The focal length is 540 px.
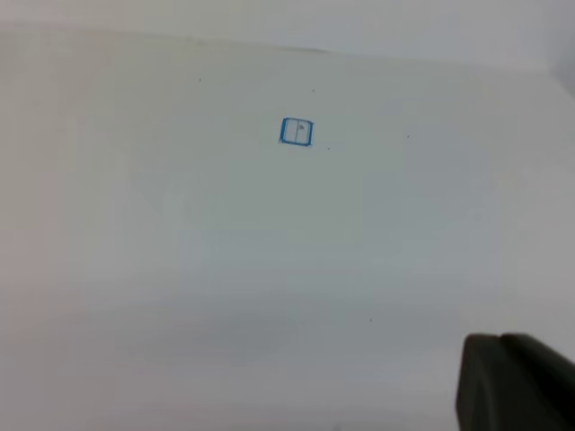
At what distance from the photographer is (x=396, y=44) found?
50.5 centimetres

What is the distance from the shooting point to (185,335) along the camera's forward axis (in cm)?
26.3

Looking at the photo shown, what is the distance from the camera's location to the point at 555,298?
30.4 cm

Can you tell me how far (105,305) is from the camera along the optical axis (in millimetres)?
271

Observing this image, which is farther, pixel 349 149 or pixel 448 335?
pixel 349 149

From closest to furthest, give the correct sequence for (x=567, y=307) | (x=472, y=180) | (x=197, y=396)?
1. (x=197, y=396)
2. (x=567, y=307)
3. (x=472, y=180)

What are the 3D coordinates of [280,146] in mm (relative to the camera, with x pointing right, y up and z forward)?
(2, 60, 387)

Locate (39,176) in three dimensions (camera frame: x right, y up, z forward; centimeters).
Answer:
(-14.3, 3.3, 33.1)

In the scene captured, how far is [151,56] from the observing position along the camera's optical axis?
17.98 inches

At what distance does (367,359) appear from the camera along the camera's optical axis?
0.864ft

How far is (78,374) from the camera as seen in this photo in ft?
0.799

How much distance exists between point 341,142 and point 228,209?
0.115 meters

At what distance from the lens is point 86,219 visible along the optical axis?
31.3cm

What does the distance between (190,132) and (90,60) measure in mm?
119

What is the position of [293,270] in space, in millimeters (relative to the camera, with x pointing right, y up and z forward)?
(8, -22, 302)

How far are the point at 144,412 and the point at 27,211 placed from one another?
14.3 centimetres

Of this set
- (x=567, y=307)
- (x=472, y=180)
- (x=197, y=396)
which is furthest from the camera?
(x=472, y=180)

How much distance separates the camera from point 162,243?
0.305m

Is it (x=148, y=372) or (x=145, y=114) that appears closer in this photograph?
(x=148, y=372)

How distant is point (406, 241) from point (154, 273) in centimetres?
14.8

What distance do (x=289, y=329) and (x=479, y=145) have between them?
0.235m

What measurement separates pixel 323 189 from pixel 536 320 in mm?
146
